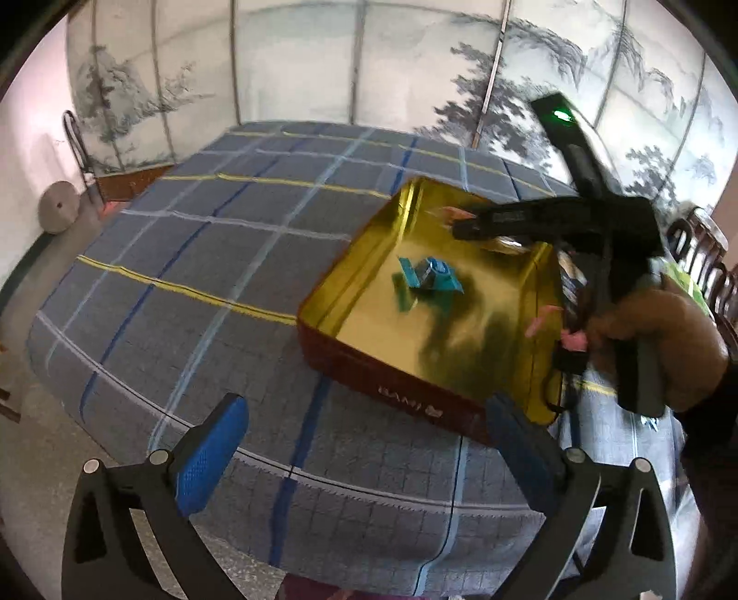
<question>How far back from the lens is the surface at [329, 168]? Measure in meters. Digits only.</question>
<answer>0.398</answer>
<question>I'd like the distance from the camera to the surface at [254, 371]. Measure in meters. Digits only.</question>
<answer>0.195</answer>
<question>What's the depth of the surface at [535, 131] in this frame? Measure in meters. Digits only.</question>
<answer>0.796</answer>
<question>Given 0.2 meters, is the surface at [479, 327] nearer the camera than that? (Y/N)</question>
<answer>N</answer>
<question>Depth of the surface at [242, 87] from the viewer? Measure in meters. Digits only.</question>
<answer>0.820</answer>
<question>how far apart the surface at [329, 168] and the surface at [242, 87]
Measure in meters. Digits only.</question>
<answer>0.955</answer>
